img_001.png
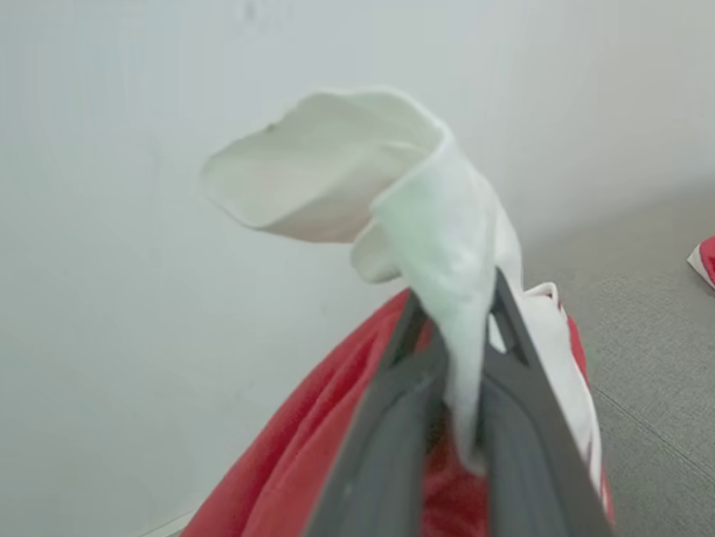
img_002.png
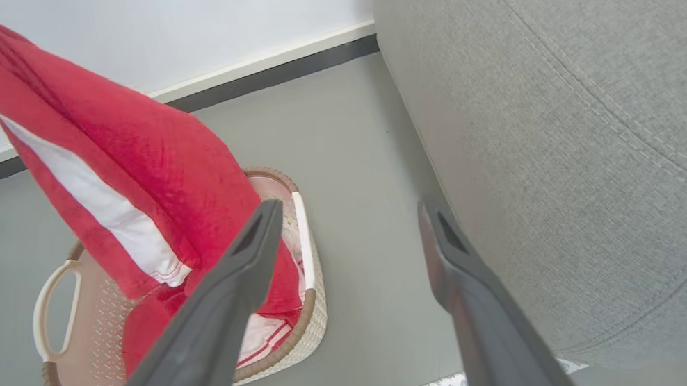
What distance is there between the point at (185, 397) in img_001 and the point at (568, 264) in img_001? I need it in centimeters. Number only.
44.0
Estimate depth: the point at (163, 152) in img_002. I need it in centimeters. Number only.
27.2
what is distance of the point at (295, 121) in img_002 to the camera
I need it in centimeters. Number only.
67.4
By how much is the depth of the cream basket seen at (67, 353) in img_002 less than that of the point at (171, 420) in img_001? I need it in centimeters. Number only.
22.3
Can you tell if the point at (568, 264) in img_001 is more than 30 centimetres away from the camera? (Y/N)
Y.
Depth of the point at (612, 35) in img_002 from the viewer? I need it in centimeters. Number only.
18.4
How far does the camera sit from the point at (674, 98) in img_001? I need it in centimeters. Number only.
86.9
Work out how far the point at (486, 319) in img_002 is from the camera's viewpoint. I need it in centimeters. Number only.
7.1
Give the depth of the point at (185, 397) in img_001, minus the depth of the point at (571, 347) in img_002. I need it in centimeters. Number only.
35.5
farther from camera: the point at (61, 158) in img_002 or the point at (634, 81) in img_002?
point at (61, 158) in img_002
